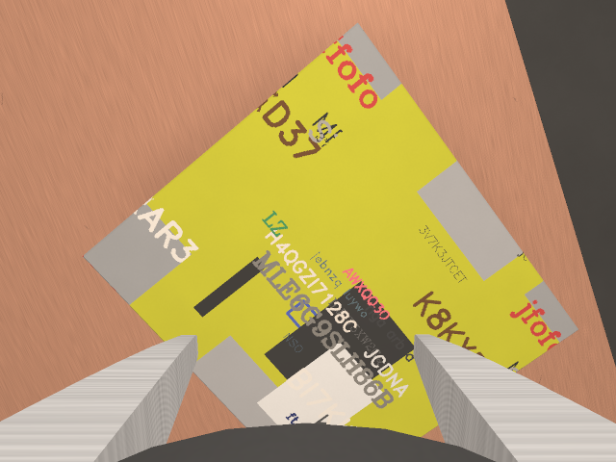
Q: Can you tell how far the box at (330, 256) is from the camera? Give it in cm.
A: 21.2 cm
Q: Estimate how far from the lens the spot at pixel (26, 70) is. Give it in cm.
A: 27.5 cm
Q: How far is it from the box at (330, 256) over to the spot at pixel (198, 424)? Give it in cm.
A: 20.2 cm
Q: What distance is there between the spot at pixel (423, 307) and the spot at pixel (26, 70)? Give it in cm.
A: 27.9 cm
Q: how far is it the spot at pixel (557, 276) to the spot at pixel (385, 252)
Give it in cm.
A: 17.0 cm
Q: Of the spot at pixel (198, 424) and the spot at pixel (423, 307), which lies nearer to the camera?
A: the spot at pixel (423, 307)
